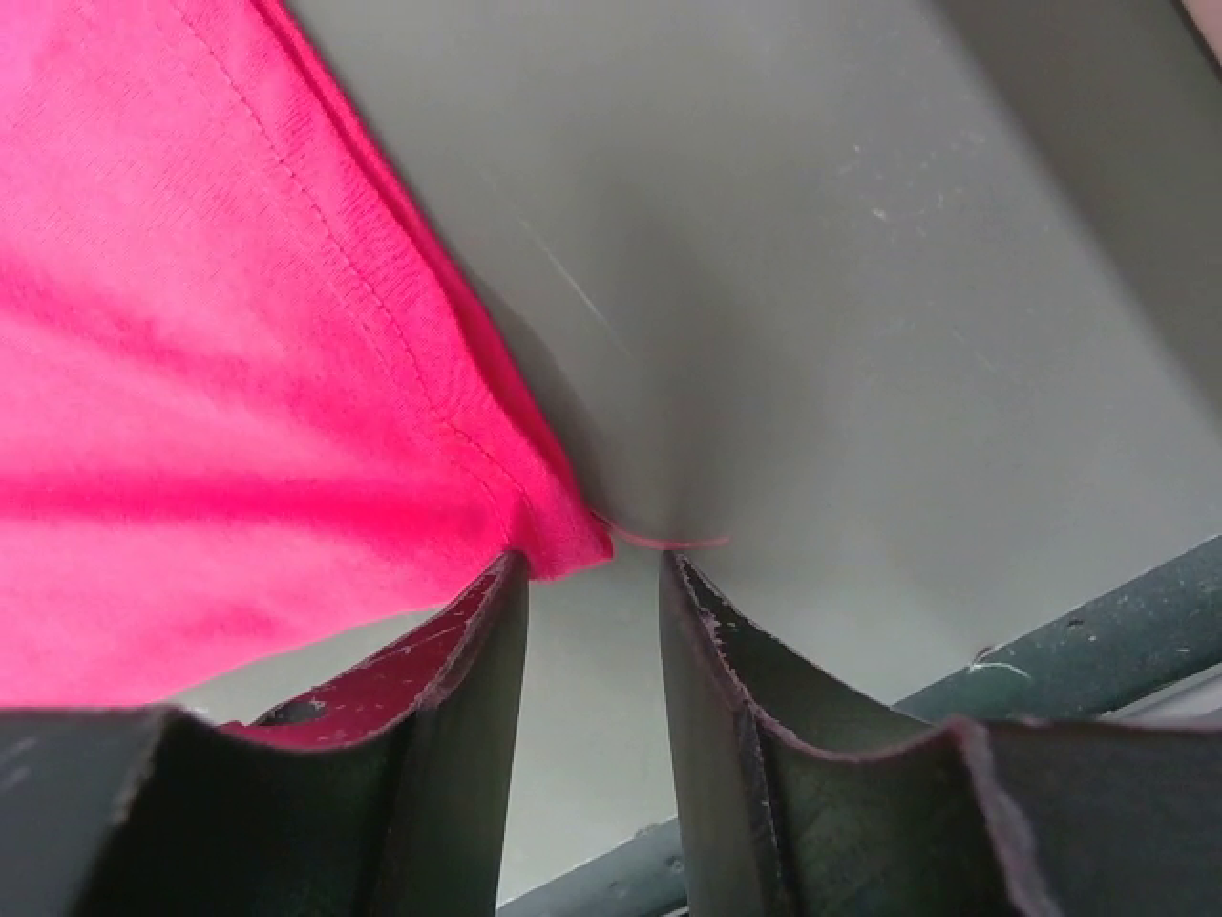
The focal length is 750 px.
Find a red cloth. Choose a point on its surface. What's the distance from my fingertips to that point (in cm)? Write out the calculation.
Where the fingertips would meet: at (592, 566), depth ≈ 14.9 cm
Red cloth: at (273, 430), depth ≈ 15.5 cm
Ahead = object depth − fingertip depth = 15.5 − 14.9 = 0.6 cm
Right of the fingertips ≈ -6.7 cm
Down from the fingertips ≈ -2.7 cm
Total distance = √(ahead² + right² + down²) = √(0.6² + (-6.7)² + (-2.7)²) = 7.2 cm
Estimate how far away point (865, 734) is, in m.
0.066
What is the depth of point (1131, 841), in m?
0.031
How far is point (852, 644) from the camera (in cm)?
15.1
